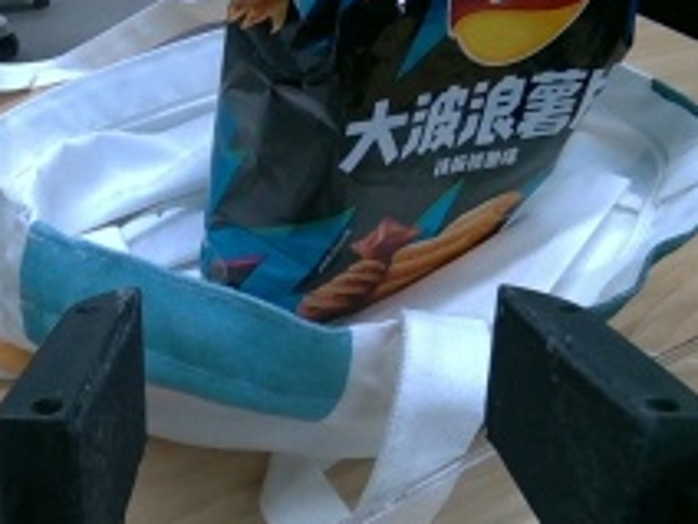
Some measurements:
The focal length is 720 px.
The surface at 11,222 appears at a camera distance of 198 millimetres.
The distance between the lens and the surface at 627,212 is 302 millimetres.
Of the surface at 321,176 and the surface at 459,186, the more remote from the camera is the surface at 459,186.
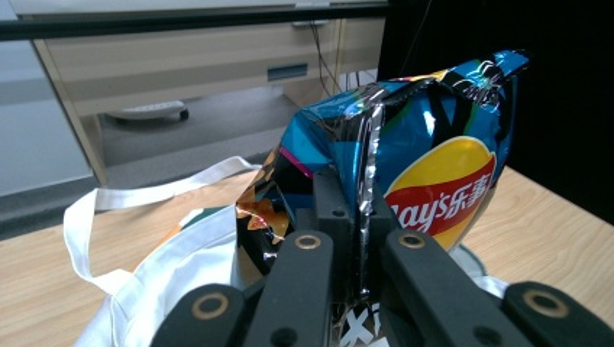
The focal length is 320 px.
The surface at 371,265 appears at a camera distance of 84 millimetres.
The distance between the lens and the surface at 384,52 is 1520 millimetres.
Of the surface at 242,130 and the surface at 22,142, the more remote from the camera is the surface at 242,130.
